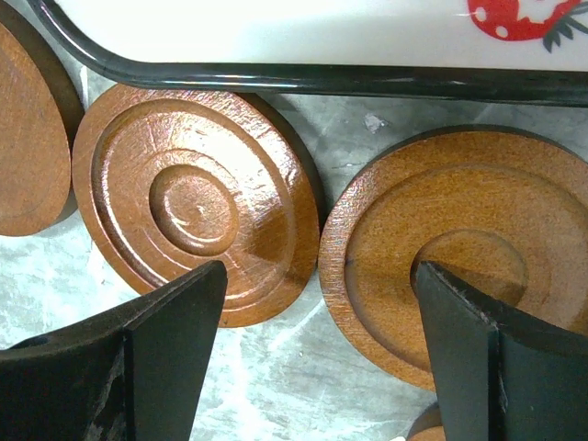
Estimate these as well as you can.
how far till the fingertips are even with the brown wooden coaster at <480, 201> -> Approx. 0.7 centimetres.
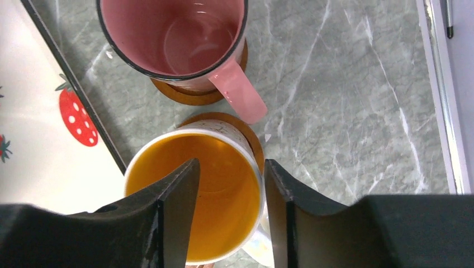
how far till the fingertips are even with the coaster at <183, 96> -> Approx. 11.4 centimetres.
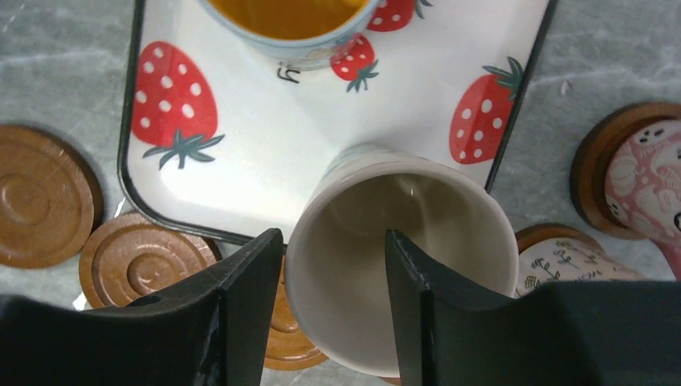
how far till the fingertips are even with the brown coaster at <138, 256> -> Approx. 5.3 centimetres.
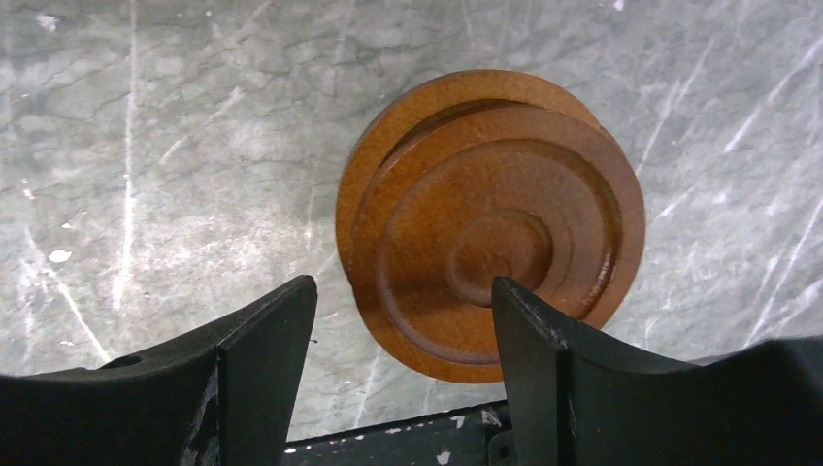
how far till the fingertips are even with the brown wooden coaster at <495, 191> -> Approx. 1.8 centimetres.
